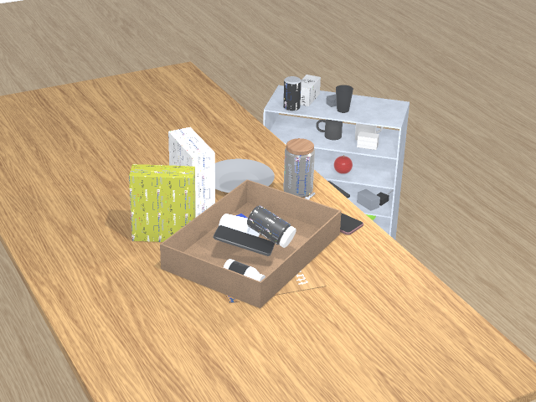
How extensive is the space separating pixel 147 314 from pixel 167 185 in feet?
1.182

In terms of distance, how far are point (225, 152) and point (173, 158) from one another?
14.61 inches

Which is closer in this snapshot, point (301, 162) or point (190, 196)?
point (190, 196)

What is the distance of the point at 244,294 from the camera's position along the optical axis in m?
2.501

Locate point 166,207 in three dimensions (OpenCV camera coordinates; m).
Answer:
(-0.264, 0.016, 2.678)

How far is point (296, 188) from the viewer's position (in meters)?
2.933

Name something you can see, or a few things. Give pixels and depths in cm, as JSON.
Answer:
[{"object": "box", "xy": [161, 200], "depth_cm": 266.8}]

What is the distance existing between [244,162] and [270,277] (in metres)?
0.666

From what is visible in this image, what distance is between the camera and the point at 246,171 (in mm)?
3065

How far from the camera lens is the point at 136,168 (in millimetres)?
2665

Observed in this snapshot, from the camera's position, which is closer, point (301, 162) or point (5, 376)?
point (301, 162)

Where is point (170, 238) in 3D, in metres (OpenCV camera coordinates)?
(-0.247, 0.094, 2.615)

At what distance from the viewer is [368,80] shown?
5.919 meters

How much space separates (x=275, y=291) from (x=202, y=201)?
1.250ft

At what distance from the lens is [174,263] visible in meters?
2.590

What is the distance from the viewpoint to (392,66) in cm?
610.5

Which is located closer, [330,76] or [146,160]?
[146,160]

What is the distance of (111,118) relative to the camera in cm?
336.3
